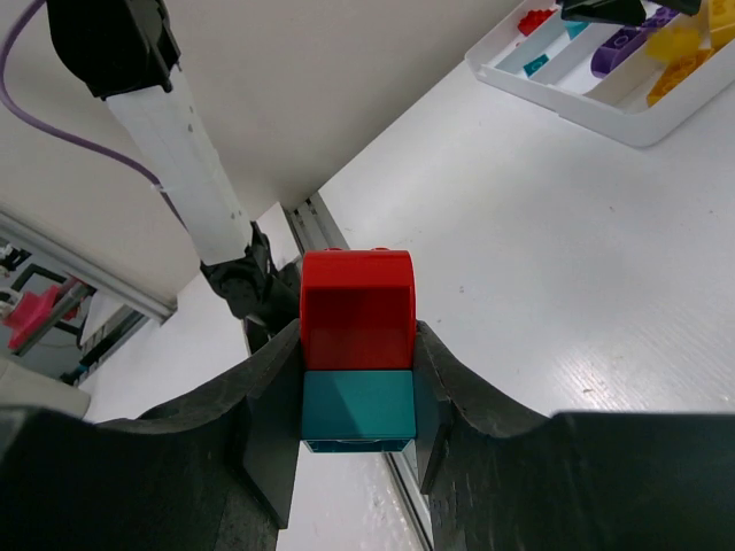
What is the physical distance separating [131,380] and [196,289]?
0.193m

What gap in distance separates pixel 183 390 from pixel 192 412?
672mm

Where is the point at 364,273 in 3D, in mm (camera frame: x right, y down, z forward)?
(-4, 0, 127)

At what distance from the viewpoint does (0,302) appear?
48.39 inches

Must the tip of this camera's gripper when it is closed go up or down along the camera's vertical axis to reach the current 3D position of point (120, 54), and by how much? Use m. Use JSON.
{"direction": "up", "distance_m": 0.179}

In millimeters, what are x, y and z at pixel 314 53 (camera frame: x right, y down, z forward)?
(-101, -347, 711)

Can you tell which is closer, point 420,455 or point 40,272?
point 420,455

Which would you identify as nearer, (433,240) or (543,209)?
(543,209)

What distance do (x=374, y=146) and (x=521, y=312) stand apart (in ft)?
1.438

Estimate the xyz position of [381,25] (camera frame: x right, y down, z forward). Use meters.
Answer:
(0.007, -0.396, 0.720)

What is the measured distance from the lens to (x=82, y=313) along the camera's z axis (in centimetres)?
132.6

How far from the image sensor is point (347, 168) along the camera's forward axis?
30.07 inches

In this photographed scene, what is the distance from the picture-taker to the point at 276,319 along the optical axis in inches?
22.55

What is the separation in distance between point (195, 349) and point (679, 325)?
64.9 cm

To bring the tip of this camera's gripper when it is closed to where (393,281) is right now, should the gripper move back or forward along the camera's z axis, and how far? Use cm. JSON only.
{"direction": "back", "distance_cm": 2.3}

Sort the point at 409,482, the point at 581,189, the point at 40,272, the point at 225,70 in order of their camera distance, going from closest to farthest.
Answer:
the point at 409,482, the point at 581,189, the point at 225,70, the point at 40,272

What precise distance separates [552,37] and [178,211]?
0.530m

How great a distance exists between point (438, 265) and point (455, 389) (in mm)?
425

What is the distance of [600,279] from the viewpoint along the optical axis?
38.4 cm

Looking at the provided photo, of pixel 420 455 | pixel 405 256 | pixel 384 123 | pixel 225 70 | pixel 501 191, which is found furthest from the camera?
pixel 384 123

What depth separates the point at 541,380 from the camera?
366mm

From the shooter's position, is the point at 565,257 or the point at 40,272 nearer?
the point at 565,257

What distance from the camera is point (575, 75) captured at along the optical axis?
545 millimetres

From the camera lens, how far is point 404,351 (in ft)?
0.414

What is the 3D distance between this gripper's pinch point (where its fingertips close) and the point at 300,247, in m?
0.585

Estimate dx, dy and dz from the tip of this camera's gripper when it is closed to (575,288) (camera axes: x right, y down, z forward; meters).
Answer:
(0.179, -0.005, 0.243)

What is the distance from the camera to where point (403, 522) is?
361mm
